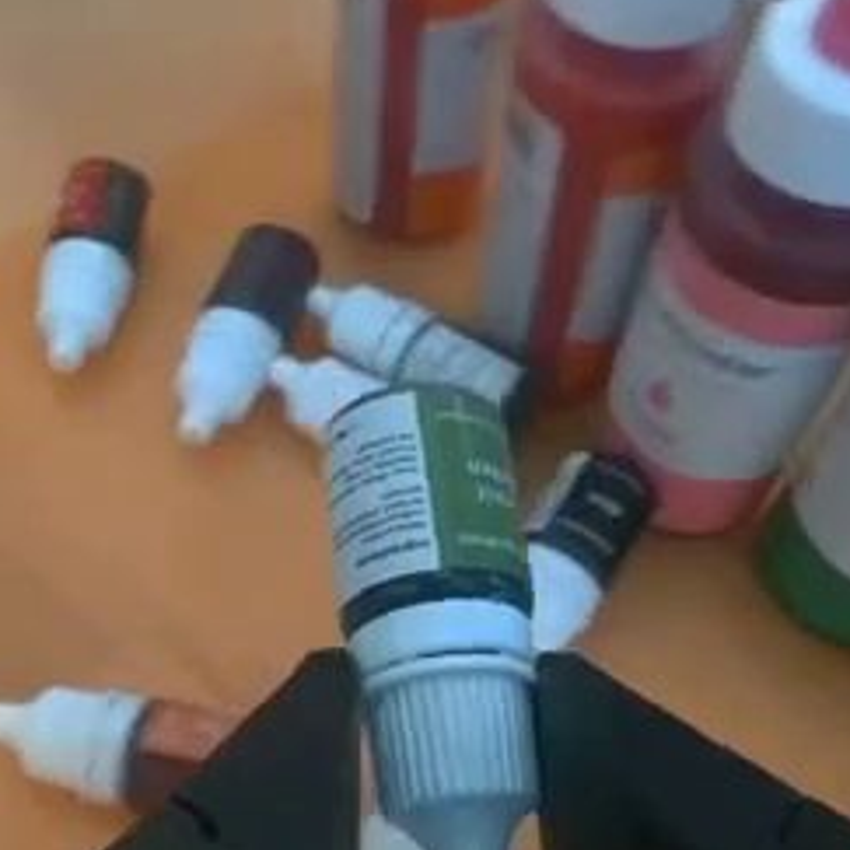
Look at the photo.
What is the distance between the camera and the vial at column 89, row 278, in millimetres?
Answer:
226
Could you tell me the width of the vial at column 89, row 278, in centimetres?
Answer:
1.8
